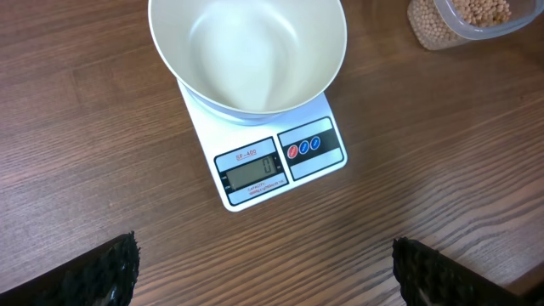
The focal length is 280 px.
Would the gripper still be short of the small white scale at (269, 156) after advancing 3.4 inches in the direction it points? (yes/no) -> Yes.
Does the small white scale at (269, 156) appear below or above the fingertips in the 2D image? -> Above.
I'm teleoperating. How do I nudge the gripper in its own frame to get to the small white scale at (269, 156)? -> 0.2 inches to the left, 2.4 inches down, 7.7 inches forward.
